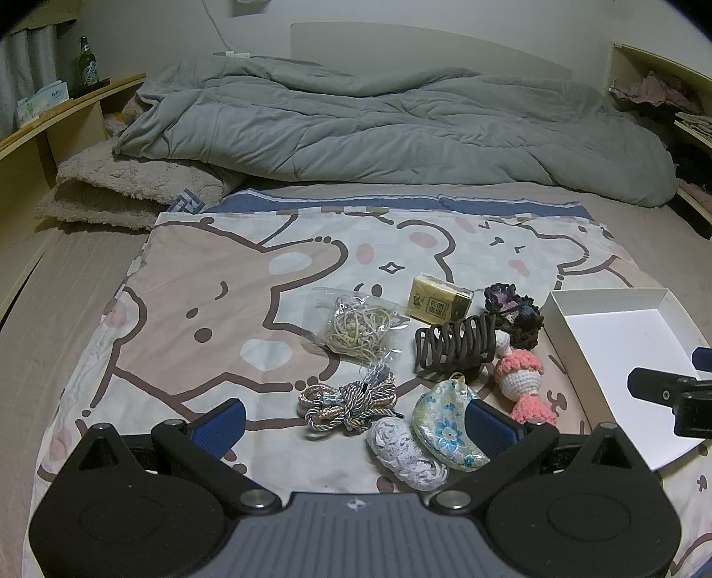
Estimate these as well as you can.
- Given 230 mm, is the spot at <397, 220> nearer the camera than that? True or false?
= false
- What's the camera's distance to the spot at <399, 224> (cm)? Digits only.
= 55.2
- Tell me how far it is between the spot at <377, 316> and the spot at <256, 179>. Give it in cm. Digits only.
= 56.2
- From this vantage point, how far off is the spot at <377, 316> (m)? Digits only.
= 0.379
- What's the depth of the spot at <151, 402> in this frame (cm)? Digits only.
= 32.1
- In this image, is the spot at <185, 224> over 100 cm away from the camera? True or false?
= false
